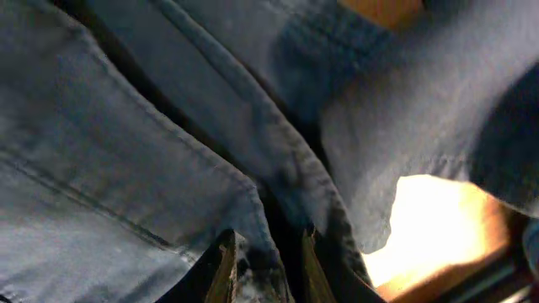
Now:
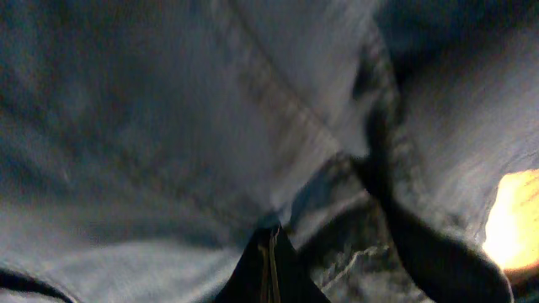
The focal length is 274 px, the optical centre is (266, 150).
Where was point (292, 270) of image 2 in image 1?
on the gripper
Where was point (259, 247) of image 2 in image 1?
on the gripper
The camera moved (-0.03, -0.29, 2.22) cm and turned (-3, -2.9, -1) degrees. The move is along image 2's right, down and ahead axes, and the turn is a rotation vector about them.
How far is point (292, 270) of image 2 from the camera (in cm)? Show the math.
Match in image 1: it moves with the camera, so can't triangulate
Depth by eye ≈ 6.4 cm
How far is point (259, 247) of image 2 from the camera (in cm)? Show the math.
Match in image 1: it moves with the camera, so can't triangulate
Depth by eye ≈ 7.7 cm
